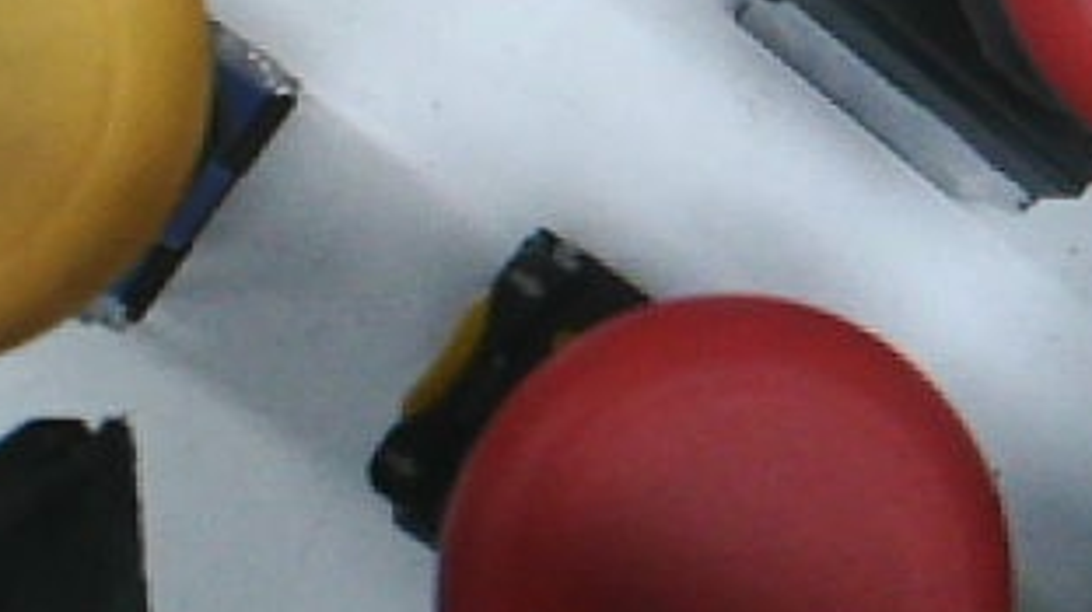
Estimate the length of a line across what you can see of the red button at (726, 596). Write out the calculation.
Physical span: about 3.8 cm
Endpoints: (439, 596), (1009, 596)
Span in pixels = 1009 - 439 = 570 px
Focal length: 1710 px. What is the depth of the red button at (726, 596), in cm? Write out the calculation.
Distance from the camera = focal length * physical span / span in pixels = 1710 * 3.8 / 570 = 11.4 cm
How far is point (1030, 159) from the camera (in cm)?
16.2
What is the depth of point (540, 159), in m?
0.186
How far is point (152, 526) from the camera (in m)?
0.177
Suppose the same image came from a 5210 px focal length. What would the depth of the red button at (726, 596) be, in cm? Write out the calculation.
Distance from the camera = focal length * physical span / span in pixels = 5210 * 3.8 / 570 = 34.7 cm
